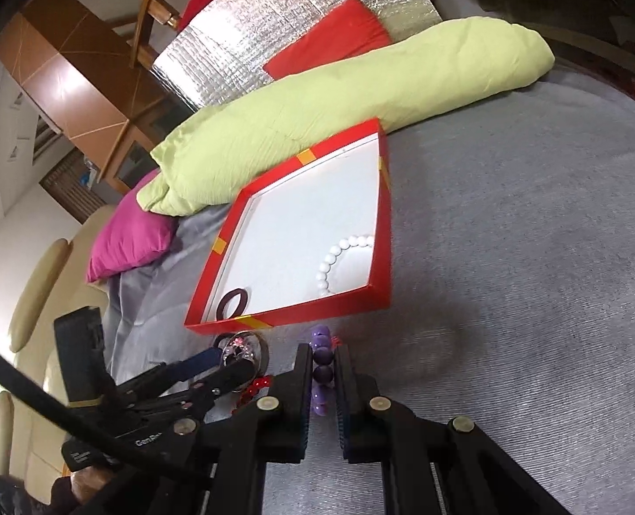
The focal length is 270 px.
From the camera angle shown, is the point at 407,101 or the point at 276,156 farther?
the point at 276,156

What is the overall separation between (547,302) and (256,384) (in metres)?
0.226

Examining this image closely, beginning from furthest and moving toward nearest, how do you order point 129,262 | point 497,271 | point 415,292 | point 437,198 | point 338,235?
point 129,262, point 338,235, point 437,198, point 415,292, point 497,271

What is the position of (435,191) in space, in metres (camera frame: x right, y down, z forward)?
(0.110, -0.063, 0.231)

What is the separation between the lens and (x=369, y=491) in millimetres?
111

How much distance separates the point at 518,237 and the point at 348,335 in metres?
0.147

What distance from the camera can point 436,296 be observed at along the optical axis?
169 millimetres

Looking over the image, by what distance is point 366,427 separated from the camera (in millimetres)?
67

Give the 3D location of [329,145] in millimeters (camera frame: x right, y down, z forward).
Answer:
(17, -165, 374)

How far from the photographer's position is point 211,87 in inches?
33.98

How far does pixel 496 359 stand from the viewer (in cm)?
11.9

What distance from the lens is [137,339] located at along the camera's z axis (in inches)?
20.32

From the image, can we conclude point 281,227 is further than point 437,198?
Yes

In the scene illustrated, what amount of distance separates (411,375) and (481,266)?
88 mm

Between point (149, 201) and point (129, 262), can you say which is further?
point (129, 262)

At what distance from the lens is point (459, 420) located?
2.38 inches

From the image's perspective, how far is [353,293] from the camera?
0.178m

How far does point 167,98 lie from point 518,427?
53.03 inches

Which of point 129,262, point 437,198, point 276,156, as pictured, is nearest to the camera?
point 437,198

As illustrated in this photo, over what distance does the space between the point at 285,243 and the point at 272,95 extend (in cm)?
25.2

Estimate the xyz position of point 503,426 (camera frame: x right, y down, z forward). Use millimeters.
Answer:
(97, 84, 94)

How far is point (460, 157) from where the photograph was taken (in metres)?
0.239

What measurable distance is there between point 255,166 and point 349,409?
1.393 feet
